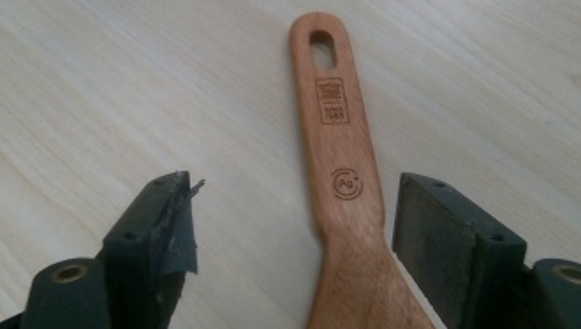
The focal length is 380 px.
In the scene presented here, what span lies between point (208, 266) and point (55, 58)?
10.9cm

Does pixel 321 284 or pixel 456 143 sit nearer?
pixel 321 284

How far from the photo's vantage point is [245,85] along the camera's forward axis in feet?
0.523

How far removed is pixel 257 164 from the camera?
0.484ft

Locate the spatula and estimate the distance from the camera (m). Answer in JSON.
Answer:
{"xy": [338, 155], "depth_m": 0.141}

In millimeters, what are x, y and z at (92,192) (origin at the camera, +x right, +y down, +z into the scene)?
(-74, 10, 136)

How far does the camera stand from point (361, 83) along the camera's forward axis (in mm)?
167

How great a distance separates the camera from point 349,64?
0.161m

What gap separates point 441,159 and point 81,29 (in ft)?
0.529

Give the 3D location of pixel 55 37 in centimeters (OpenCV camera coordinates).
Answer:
(-10.1, -5.5, 15.7)

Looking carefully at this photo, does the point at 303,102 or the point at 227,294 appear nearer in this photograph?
the point at 227,294

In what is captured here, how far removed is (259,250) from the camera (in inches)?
5.35

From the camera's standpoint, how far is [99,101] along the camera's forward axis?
14.9 centimetres

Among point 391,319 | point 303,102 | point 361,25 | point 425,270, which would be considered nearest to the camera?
point 425,270

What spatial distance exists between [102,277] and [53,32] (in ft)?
0.471

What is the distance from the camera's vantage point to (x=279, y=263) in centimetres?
13.5

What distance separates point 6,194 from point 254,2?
130mm

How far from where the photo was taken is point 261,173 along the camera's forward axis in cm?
14.6
